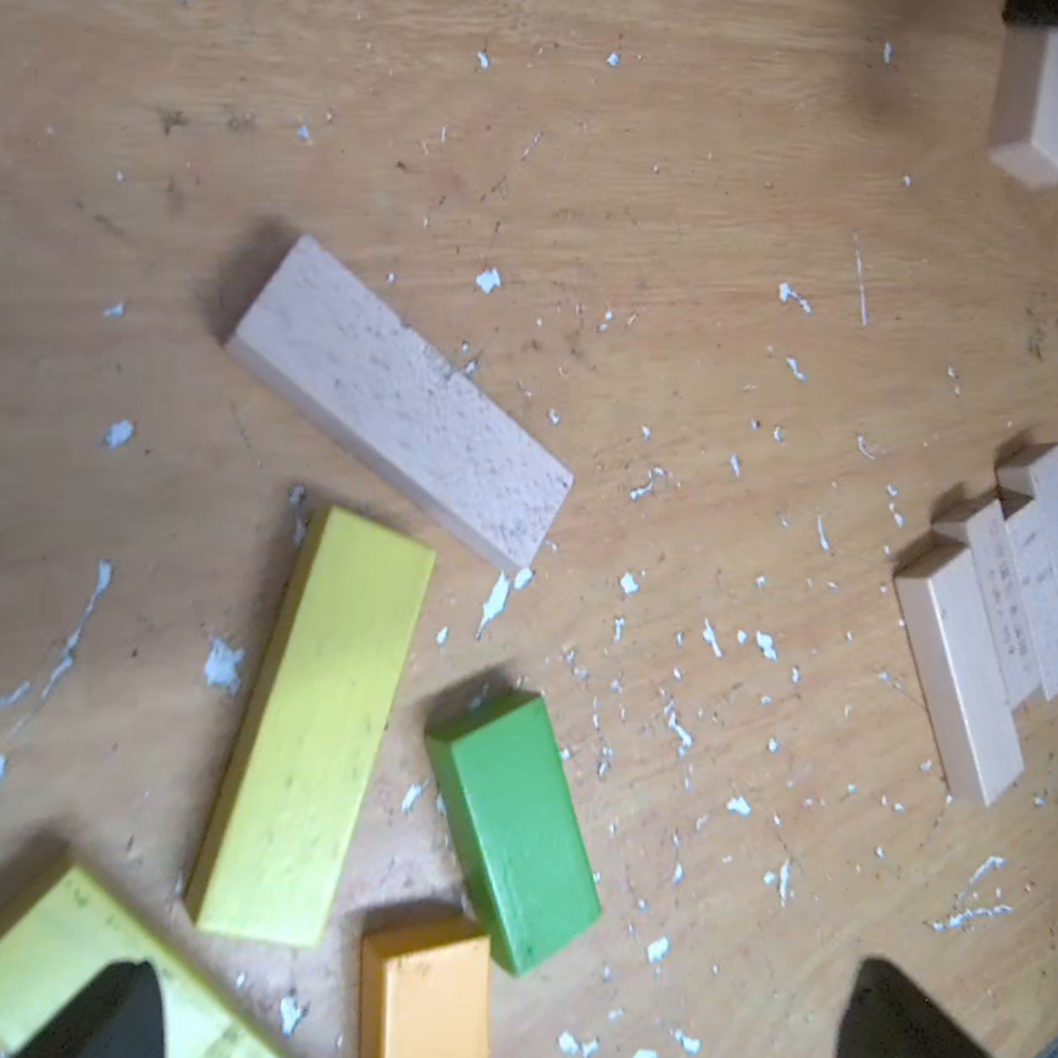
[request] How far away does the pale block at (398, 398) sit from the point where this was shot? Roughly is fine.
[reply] 20 cm
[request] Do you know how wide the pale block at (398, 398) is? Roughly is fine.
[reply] 3 cm
